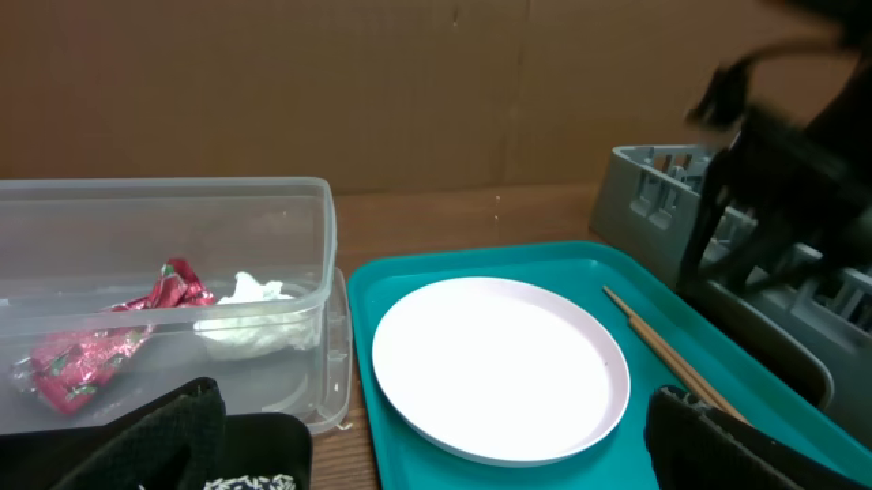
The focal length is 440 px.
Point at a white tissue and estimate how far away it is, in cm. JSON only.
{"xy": [247, 338], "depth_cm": 23.7}
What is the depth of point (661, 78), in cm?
67.0
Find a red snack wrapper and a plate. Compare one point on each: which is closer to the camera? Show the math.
Red snack wrapper: pixel (96, 349), depth: about 22.4 cm
Plate: pixel (500, 369), depth: about 33.3 cm
Compare the depths: 22.4 < 33.3
Answer: red snack wrapper
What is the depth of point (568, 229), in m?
0.572
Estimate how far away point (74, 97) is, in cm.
48.2
